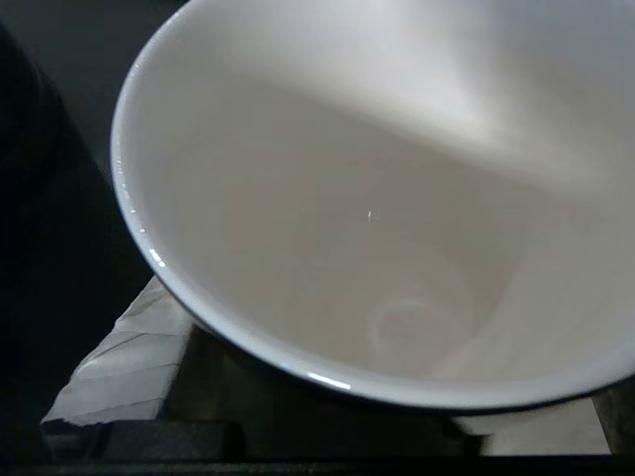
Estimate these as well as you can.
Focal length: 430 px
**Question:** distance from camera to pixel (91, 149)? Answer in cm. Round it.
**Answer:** Somewhere near 21 centimetres.

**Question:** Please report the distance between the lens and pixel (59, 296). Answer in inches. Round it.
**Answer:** I'd say 6 inches.

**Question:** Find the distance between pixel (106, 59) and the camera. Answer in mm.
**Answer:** I'd estimate 246 millimetres.

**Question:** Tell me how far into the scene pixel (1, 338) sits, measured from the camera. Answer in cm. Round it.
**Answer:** Looks like 16 centimetres.

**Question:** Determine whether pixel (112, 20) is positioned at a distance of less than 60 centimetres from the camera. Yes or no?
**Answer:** yes

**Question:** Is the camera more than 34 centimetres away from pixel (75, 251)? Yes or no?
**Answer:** no

